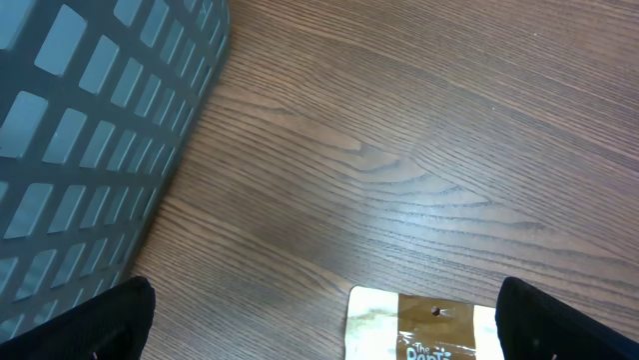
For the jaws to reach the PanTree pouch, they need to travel 2.8 inches to the right, 6.5 inches down and 5.0 inches forward.
